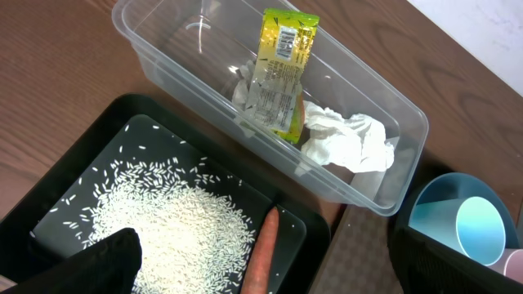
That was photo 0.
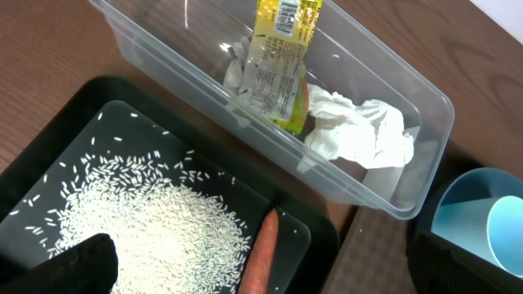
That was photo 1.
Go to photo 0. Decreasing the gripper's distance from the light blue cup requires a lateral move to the right.
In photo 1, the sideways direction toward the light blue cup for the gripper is right.
